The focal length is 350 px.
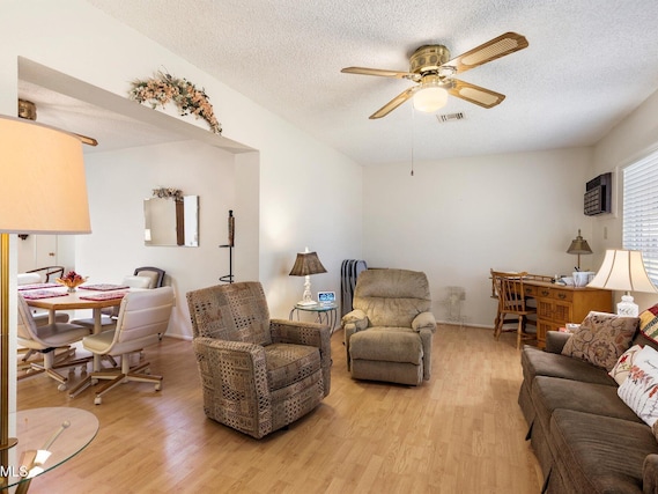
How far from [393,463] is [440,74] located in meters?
2.54

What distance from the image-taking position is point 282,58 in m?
2.53

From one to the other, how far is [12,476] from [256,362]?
49.6 inches

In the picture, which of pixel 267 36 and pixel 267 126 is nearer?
pixel 267 36

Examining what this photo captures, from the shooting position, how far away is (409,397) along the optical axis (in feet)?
9.82

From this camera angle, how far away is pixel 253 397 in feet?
7.21

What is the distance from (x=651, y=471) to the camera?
1.14 meters

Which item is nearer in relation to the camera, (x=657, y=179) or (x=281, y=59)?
(x=281, y=59)

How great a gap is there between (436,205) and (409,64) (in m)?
3.39

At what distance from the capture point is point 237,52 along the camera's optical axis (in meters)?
2.46

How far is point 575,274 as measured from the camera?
161 inches

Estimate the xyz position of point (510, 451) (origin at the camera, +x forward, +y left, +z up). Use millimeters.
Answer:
(2228, -1121, -1269)

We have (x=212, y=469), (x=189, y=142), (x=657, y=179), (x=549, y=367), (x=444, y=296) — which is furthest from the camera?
(x=444, y=296)

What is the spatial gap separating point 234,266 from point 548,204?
4.46 metres

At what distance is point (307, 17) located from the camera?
207 centimetres

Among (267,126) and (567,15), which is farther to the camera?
(267,126)

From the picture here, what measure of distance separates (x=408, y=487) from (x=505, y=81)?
9.79 ft

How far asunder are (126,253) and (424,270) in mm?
4610

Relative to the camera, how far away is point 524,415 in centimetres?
264

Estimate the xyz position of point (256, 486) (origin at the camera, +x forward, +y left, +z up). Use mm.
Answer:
(1853, 390, -1273)

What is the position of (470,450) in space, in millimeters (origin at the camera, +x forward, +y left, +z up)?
(2237, -878, -1273)

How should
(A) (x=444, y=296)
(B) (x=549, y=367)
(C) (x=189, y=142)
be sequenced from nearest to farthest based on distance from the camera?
(B) (x=549, y=367) → (C) (x=189, y=142) → (A) (x=444, y=296)

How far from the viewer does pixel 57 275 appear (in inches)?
225
